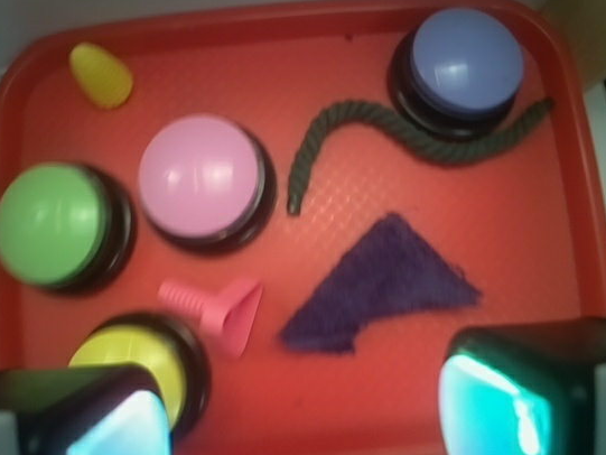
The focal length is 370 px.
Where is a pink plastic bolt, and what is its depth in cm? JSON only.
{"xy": [216, 309], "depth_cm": 19.7}
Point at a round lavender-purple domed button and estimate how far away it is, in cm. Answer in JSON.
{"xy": [466, 57], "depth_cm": 21.9}
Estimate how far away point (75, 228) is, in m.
0.21
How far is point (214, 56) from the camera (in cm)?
25.5
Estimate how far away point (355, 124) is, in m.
0.25
